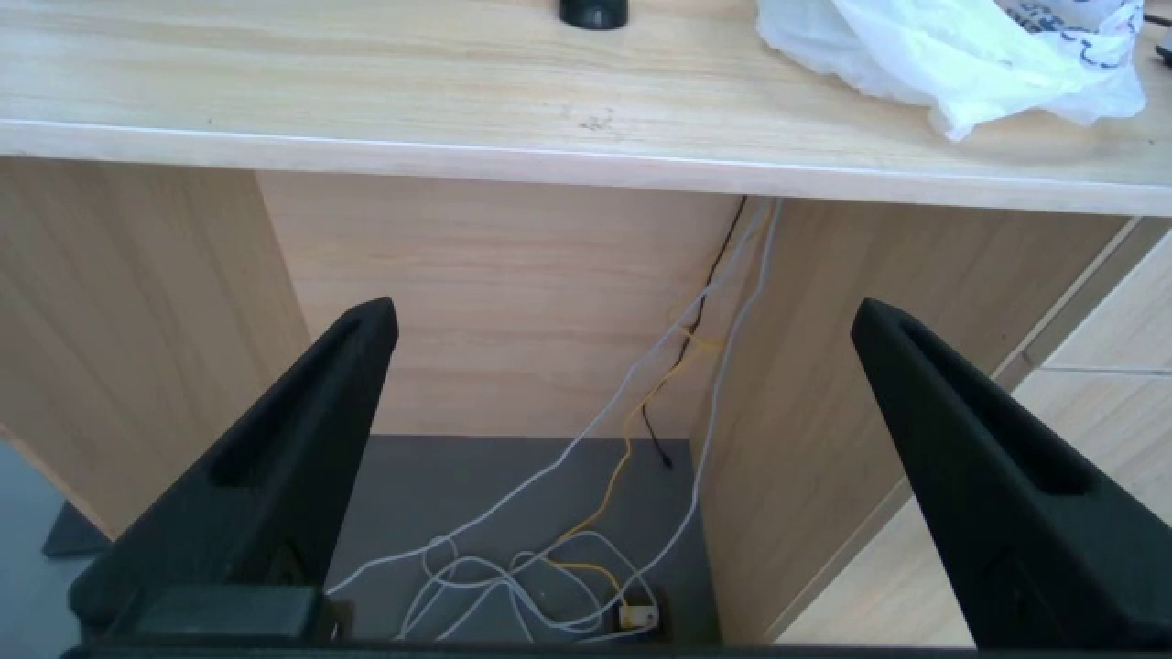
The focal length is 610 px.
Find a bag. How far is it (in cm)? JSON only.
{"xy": [982, 61], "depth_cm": 32.6}
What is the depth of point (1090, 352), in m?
0.437
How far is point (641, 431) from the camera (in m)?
1.311
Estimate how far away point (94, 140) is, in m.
0.288
